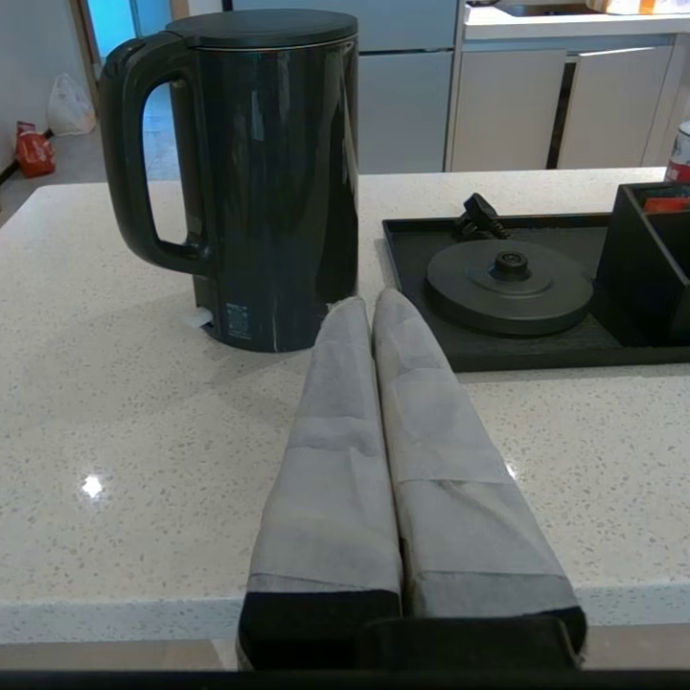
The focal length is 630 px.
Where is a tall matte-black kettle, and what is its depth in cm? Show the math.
Location: (264, 172)
Edges: (107, 180), (356, 181)
Size in pixels = sqrt((356 - 107)^2 + (181 - 180)^2) = 249 px
True size ≈ 17.2 cm
Depth = focal length * true size / size in pixels = 630 * 17.2 / 249 = 43.5 cm
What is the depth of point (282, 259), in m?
0.448
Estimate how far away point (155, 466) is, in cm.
39.7
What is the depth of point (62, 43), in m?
4.057
